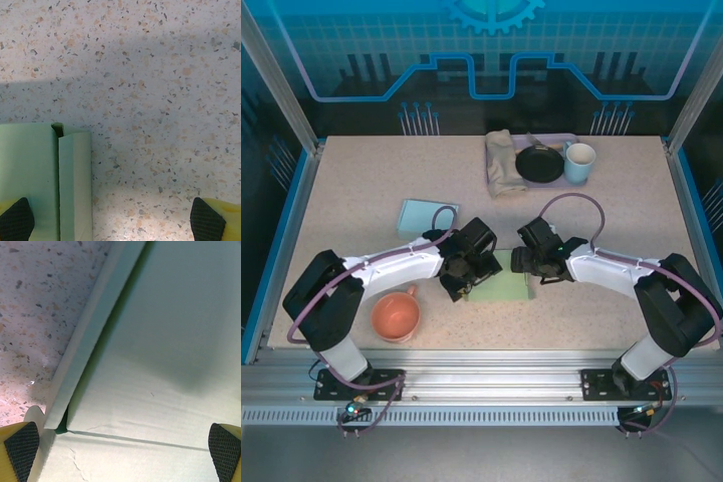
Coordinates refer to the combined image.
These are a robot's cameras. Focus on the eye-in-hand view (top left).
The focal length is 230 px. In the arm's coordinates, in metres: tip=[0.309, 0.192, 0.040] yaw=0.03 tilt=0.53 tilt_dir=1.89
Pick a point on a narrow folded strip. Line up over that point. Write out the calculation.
Narrow folded strip: pixel (75, 193)
Where the gripper would land: (120, 190)
Error right in the picture ≈ -0.015 m
Error up in the picture ≈ 0.005 m
Picture right, in the arm's axes = (cos(yaw), sin(yaw)) = (cos(0.03), sin(0.03)) = (1.000, 0.030)
Picture up, in the arm's axes = (-sin(yaw), cos(yaw)) = (-0.030, 1.000)
Move = error right × picture right + error up × picture up = -0.015 × (1.000, 0.030) + 0.005 × (-0.030, 1.000) = (-0.015, 0.005) m
New position = tip + move = (0.309, 0.192) + (-0.015, 0.005) = (0.294, 0.197) m
Distance to move = √((-0.015)² + 0.005²) = 0.016 m
Lined up already (within 0.02 m)? 0.016 < 0.02, so yes
